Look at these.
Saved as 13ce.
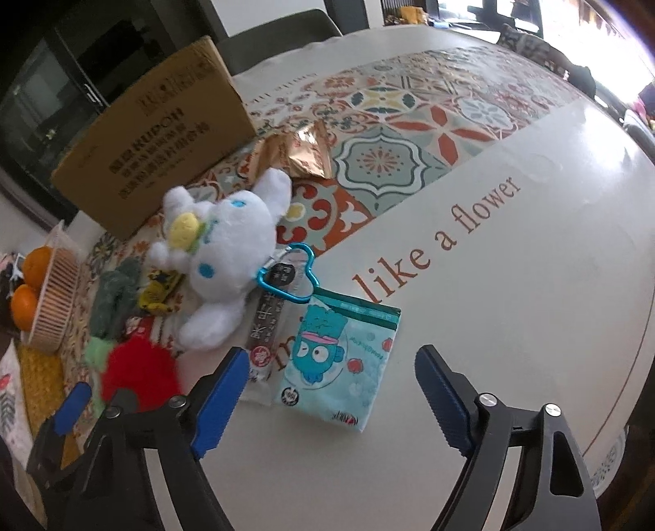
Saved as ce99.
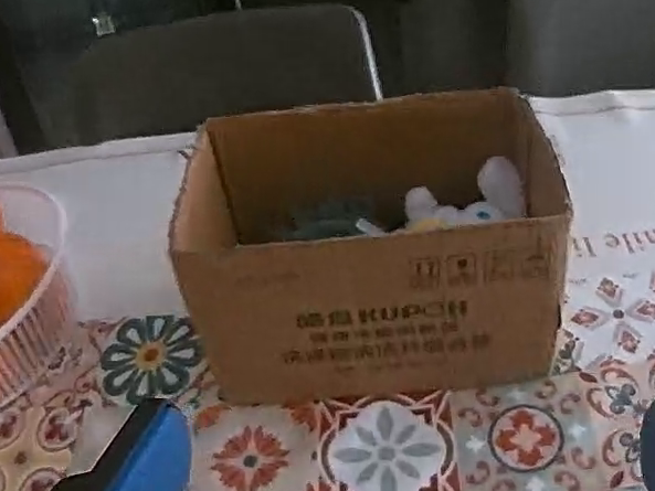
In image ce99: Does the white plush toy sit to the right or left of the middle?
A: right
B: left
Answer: A: right
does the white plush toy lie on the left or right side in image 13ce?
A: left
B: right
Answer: A: left
